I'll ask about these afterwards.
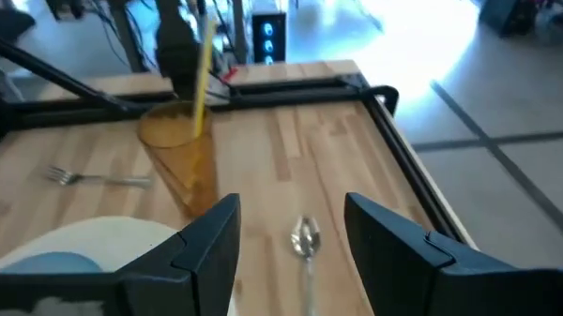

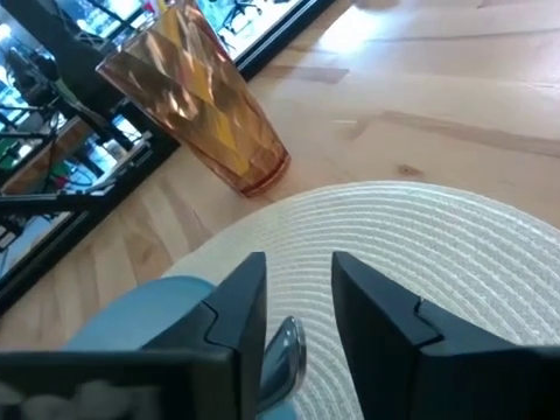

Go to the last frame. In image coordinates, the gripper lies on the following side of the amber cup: right.
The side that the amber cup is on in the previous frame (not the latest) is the left.
